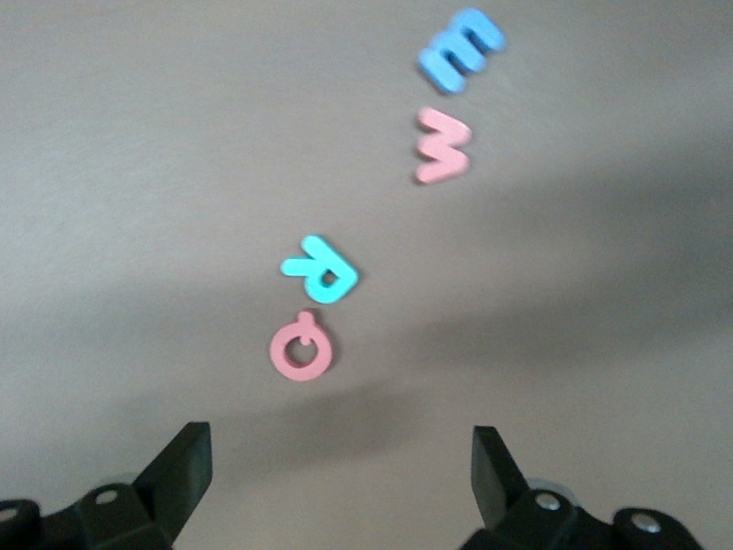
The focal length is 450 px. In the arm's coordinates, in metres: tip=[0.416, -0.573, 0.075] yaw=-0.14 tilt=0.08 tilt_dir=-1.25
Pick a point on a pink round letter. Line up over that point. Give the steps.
Pink round letter: pixel (304, 350)
Going straight down, the gripper lands at: (346, 367)
Offset right in the image ≈ -0.023 m
Offset up in the image ≈ 0.011 m
Image right, in the arm's axes = (cos(yaw), sin(yaw)) = (cos(-0.14), sin(-0.14)) = (0.990, -0.140)
Image up, in the arm's axes = (-sin(yaw), cos(yaw)) = (0.140, 0.990)
Move = offset right × image right + offset up × image up = -0.023 × (0.990, -0.140) + 0.011 × (0.140, 0.990) = (-0.021, 0.014) m
New position = tip + move = (0.416, -0.573) + (-0.021, 0.014) = (0.395, -0.559) m
Distance to move = √((-0.021)² + 0.014²) = 0.025 m
Already lined up (within 0.02 m)? 0.025 ≥ 0.02, so no
